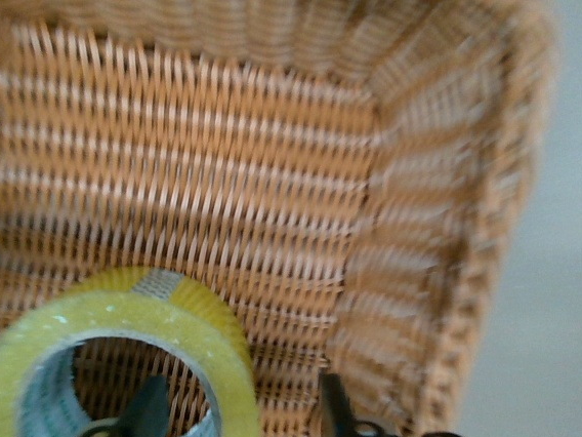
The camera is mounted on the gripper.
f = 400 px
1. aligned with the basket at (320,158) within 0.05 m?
No.
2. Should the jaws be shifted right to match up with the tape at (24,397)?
No.
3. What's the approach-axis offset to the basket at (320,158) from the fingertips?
3.3 cm.
